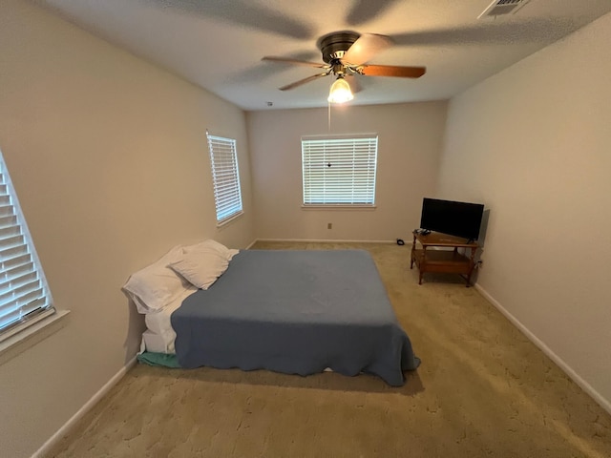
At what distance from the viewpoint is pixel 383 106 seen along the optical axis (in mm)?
4223

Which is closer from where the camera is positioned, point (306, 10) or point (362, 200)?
point (306, 10)

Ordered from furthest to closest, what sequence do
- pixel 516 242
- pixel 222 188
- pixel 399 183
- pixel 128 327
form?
pixel 399 183
pixel 222 188
pixel 516 242
pixel 128 327

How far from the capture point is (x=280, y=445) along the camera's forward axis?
1.49 meters

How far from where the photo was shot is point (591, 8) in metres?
1.55

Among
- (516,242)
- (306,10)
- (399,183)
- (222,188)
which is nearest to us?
(306,10)

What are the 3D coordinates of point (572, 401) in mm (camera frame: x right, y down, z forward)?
(1781, 1150, 1715)

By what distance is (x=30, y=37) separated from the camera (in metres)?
1.38

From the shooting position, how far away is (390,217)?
15.3ft

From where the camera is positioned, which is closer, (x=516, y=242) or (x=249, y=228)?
(x=516, y=242)

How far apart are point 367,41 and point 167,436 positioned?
2.76 meters

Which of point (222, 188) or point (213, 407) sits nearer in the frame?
point (213, 407)

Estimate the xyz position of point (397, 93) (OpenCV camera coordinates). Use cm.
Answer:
(127, -186, 353)

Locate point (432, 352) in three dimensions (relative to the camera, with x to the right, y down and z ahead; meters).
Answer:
(1.07, 1.04, 2.17)

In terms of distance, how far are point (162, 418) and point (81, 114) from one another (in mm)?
2046

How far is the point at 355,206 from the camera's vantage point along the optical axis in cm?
471

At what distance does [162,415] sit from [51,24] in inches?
97.2

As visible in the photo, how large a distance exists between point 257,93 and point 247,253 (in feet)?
6.72

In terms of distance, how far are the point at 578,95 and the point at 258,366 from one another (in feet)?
10.3

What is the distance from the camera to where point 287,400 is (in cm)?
178

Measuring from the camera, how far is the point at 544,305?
216cm

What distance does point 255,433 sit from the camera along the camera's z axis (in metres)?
1.56

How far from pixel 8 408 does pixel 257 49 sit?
2.67 m
